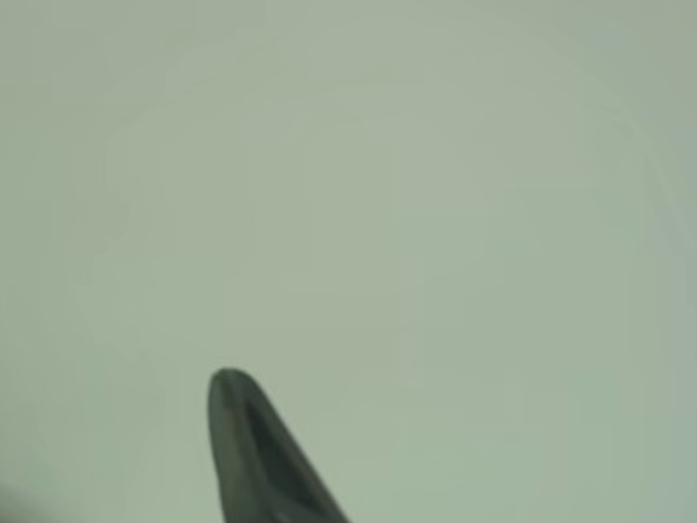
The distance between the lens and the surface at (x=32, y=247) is 63 cm.
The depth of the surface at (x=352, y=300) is 67 cm.
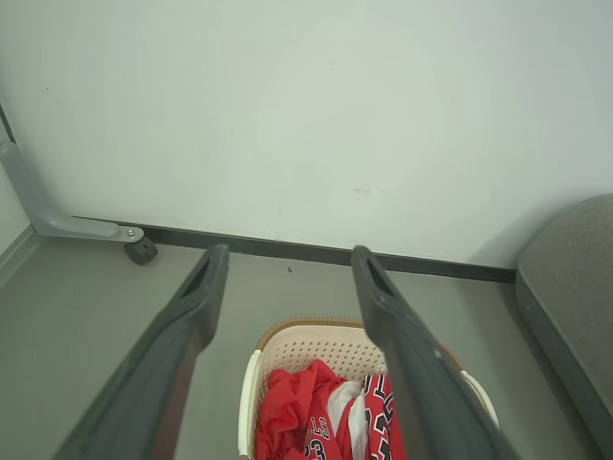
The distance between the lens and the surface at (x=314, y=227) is 68 cm.
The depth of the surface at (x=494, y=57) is 48 cm.
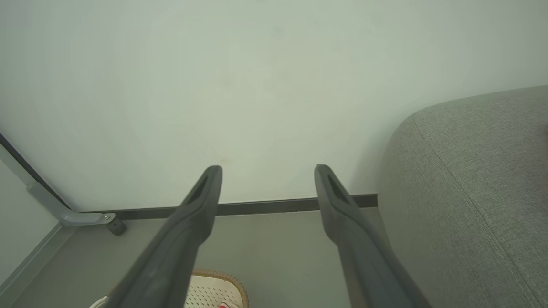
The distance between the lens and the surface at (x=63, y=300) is 61 cm.
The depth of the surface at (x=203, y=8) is 42 cm.
